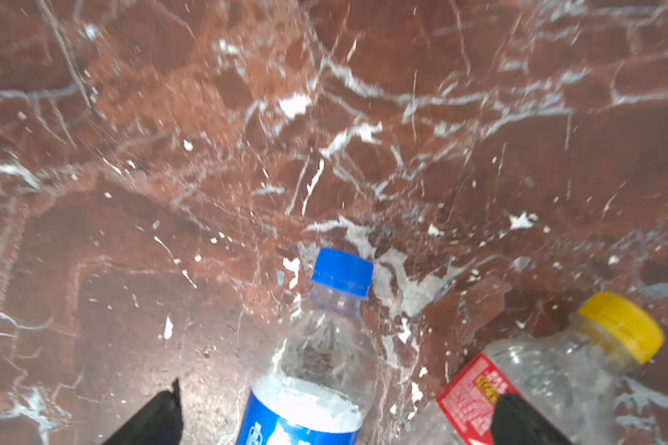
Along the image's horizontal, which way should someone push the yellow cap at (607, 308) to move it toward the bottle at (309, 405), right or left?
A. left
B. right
A
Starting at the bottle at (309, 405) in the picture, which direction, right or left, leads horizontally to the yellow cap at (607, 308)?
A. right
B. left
A
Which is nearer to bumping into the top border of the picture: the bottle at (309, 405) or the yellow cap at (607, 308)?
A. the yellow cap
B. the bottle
A
